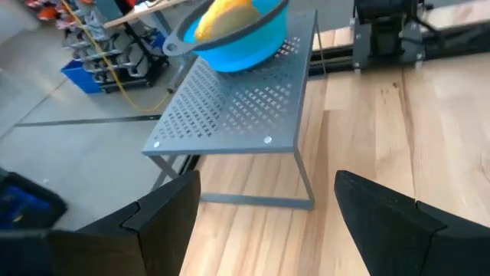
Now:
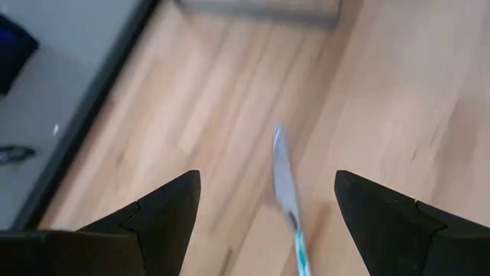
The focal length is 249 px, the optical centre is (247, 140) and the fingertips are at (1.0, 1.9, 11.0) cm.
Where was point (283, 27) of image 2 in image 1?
[276, 207]
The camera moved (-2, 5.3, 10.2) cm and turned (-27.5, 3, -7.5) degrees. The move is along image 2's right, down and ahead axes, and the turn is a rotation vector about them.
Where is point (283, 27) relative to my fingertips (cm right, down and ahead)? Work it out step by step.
Match in image 1: (276, 207)
Lens distortion: small
Corrected for the turn = (276, 207) rotated by (27.5, -3, 7.5) degrees = (261, 88)
Disparity in y = 88 - 27 = 61 px
Pixels from centre = 88 - 140 = -52 px
Depth = (focal length × move down - pixels from centre × move ahead) / disparity = (249 × 5.3 - (-52) × 10.2) / 61 = (1319.7 - (-530.4)) / 61 = 1850.1 / 61 = 30.3 cm
Right of the camera ≈ 4.5 cm
Down from the camera ≈ -13.9 cm
Offset = (right, down, depth) - fingertips = (4.5, -13.9, 30.3) - (1.0, 1.9, 11.0) = (3.5, -15.8, 19.3) cm
If I closed now, would that point be between the fingertips? no
